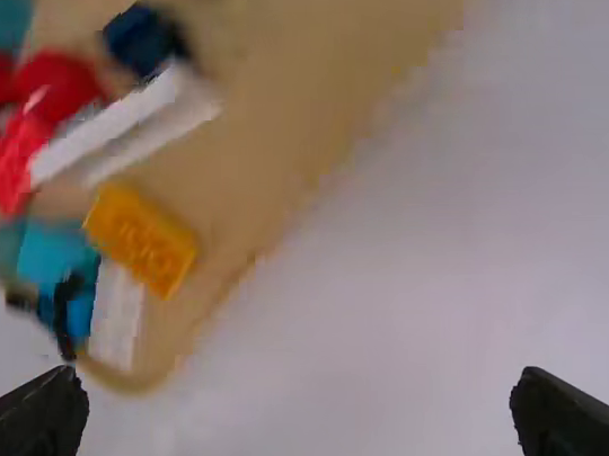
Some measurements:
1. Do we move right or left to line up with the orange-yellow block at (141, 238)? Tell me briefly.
Left, no doubt.
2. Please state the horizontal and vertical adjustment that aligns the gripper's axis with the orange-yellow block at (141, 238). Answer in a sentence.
Move 3.4 inches to the left and 1.5 inches down.
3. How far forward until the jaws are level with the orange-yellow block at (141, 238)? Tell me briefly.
5.9 inches.
